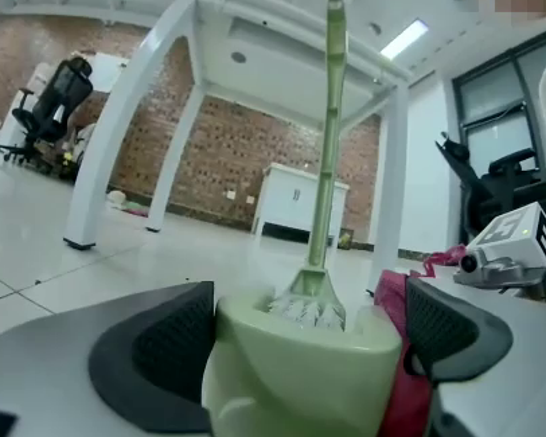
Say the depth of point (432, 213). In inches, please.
77.2 inches.
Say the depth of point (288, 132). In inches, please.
106.6 inches.
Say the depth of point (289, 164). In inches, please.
107.3 inches.
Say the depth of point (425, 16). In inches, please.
50.3 inches.
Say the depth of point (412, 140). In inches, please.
92.2 inches.
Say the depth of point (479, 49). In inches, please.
45.0 inches.
